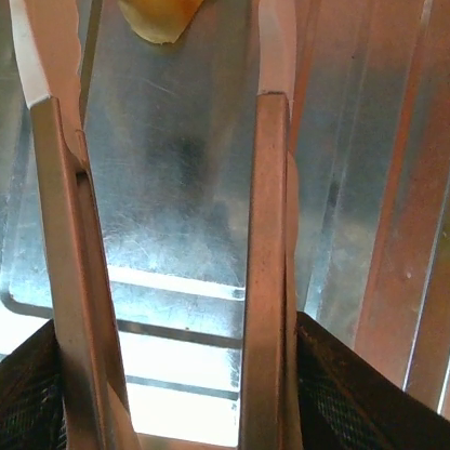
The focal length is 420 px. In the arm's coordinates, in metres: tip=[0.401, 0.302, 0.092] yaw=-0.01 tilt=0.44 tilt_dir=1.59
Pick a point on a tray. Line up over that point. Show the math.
Tray: at (384, 147)
Where the gripper would land: (179, 266)
Error right in the image ≈ 0.085 m
Error up in the image ≈ 0.048 m
Image right, in the arm's axes = (cos(yaw), sin(yaw)) = (cos(-0.01), sin(-0.01)) = (1.000, -0.010)
Image up, in the arm's axes = (-sin(yaw), cos(yaw)) = (0.010, 1.000)
Move = error right × image right + error up × image up = 0.085 × (1.000, -0.010) + 0.048 × (0.010, 1.000) = (0.085, 0.047) m
Goal = tip + move = (0.401, 0.302) + (0.085, 0.047) = (0.486, 0.349) m
Distance to move = √(0.085² + 0.047²) = 0.097 m
Lined up already (within 0.02 m)? 0.097 ≥ 0.02, so no
